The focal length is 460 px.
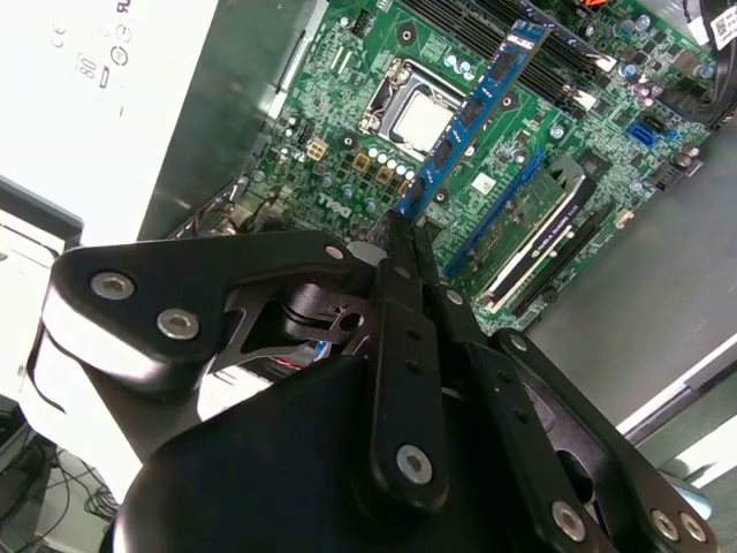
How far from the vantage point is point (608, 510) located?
3.42 inches

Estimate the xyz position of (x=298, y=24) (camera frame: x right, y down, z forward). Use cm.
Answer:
(-4.1, -15.0, 27.3)

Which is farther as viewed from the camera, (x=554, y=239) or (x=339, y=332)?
(x=554, y=239)

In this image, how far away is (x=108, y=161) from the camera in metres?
0.185

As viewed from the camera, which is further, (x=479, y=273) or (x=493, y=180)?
(x=493, y=180)

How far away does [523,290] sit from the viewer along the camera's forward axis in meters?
0.348

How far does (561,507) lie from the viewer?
6.7 cm

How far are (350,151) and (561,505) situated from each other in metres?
0.278

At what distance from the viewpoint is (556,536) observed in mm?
61

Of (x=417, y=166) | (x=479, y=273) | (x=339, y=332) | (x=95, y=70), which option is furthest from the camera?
(x=417, y=166)

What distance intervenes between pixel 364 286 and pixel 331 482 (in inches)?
2.44

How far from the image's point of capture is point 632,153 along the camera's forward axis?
294mm

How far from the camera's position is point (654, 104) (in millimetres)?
277

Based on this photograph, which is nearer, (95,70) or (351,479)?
(351,479)

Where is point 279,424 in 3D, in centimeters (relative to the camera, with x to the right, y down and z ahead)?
(-1.3, 2.3, 6.9)

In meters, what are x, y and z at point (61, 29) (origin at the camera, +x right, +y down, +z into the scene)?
(-0.110, -0.088, 0.162)

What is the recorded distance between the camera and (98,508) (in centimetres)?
186.9

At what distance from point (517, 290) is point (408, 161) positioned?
0.430ft

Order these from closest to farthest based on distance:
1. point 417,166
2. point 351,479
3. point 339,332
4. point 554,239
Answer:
point 351,479 < point 339,332 < point 554,239 < point 417,166

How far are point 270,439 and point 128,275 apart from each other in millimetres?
37

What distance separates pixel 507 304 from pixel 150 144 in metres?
0.275

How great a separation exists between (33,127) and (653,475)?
23.5 centimetres

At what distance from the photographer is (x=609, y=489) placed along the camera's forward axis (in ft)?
0.293
